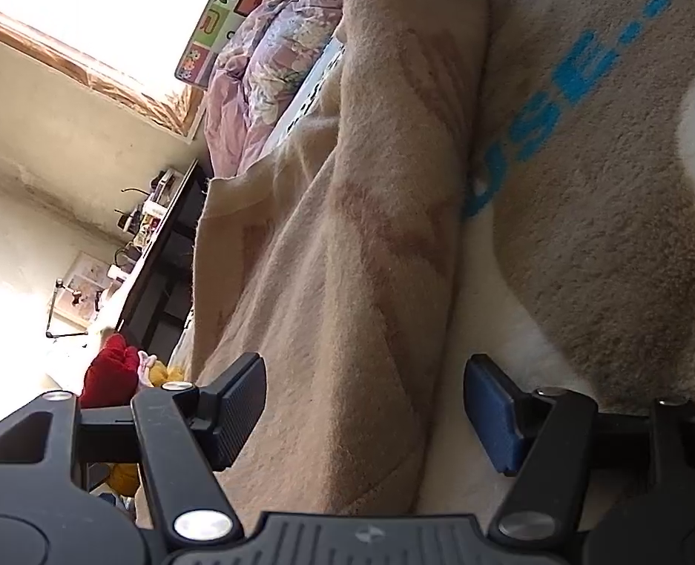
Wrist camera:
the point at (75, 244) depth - 240 cm.
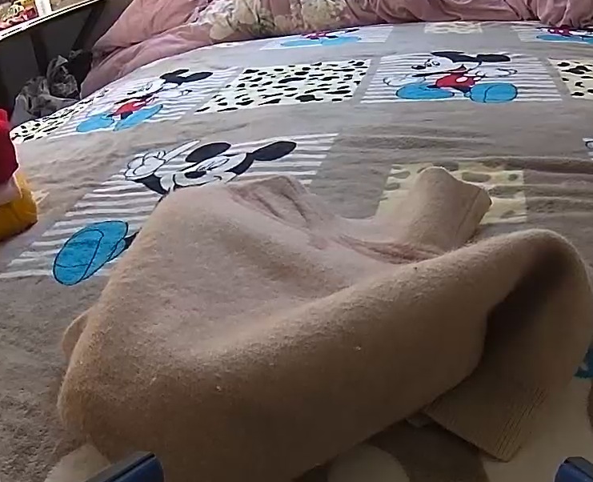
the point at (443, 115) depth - 78 cm.
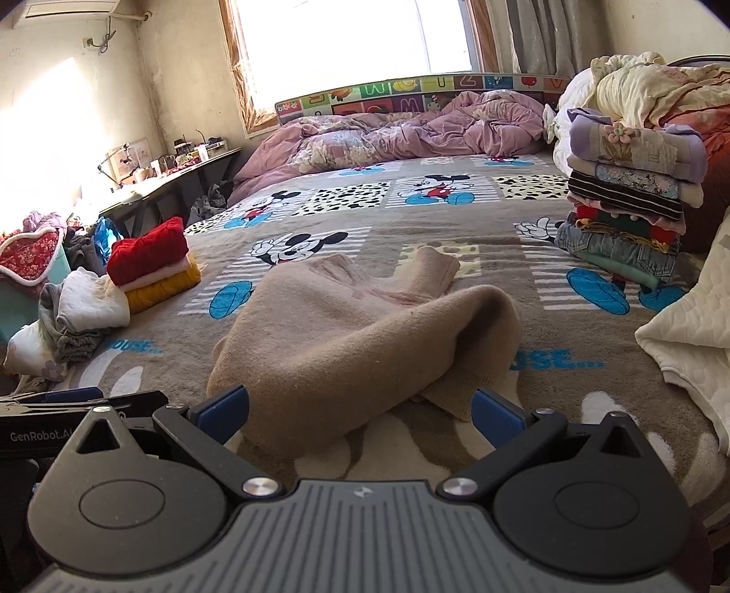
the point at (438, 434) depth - 29 cm.
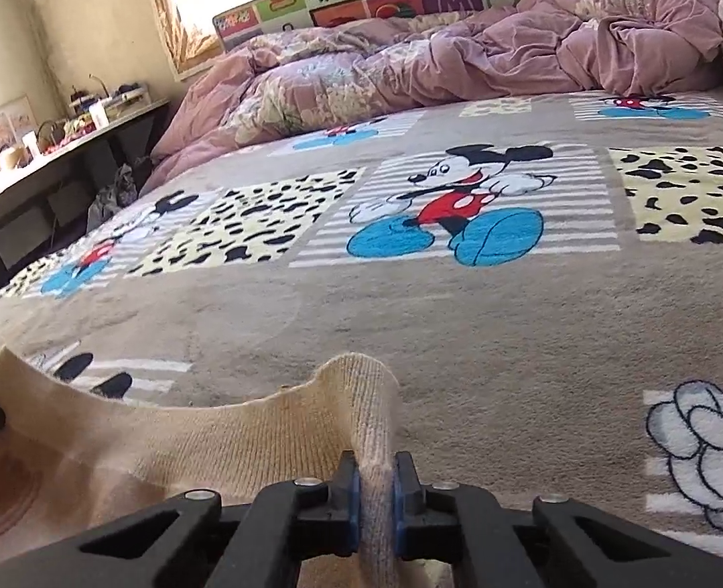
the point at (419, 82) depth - 105 cm.
